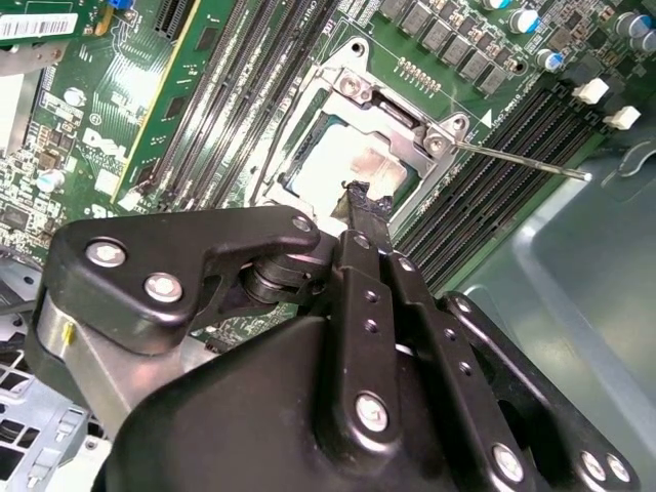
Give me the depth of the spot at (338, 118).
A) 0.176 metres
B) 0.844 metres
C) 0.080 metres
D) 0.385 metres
A) 0.176 metres
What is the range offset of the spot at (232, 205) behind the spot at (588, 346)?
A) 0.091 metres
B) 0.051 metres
B) 0.051 metres
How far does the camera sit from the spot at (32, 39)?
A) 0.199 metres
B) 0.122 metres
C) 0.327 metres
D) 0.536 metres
B) 0.122 metres
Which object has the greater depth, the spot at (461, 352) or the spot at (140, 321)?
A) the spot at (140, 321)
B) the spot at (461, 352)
B) the spot at (461, 352)
